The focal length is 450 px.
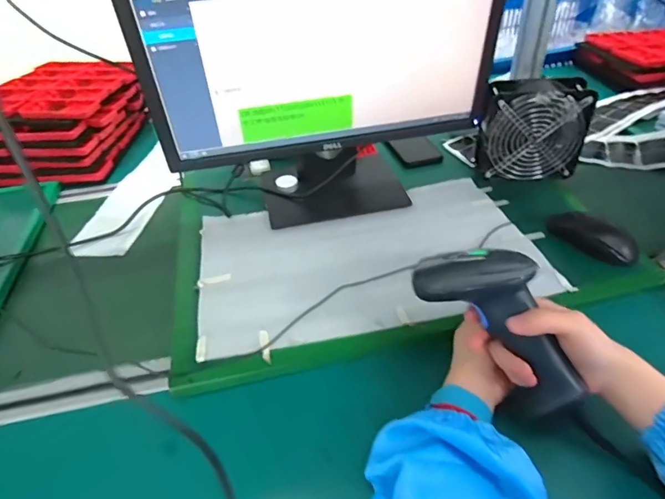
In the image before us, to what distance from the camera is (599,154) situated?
2.734 ft

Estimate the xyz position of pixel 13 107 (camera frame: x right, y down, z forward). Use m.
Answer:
(-0.598, -0.266, 0.836)

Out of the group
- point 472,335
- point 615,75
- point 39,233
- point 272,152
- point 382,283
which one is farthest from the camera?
point 615,75

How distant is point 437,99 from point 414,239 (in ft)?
0.78

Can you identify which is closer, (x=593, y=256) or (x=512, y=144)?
(x=593, y=256)

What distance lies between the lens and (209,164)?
648 millimetres

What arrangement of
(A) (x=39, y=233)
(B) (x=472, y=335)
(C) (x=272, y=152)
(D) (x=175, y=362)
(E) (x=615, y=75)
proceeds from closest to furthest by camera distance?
(B) (x=472, y=335) → (D) (x=175, y=362) → (C) (x=272, y=152) → (A) (x=39, y=233) → (E) (x=615, y=75)

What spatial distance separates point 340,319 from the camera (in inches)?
20.40

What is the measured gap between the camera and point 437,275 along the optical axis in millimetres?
410

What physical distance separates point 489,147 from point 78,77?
866 millimetres

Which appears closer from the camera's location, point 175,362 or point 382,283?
point 175,362

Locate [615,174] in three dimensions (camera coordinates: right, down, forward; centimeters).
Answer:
(50.6, -13.4, 79.7)

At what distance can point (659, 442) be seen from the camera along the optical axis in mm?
360

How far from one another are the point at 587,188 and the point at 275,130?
1.797 feet

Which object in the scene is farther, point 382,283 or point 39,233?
point 39,233

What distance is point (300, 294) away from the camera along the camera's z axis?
0.54m

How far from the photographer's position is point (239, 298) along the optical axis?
54.5cm

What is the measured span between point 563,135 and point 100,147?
2.706 feet

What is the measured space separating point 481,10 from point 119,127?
2.414 ft

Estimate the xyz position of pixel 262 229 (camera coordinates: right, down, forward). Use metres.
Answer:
(-0.103, -0.029, 0.655)

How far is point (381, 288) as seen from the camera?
541mm

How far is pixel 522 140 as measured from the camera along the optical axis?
26.92 inches

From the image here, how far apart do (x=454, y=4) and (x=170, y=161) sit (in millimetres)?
444
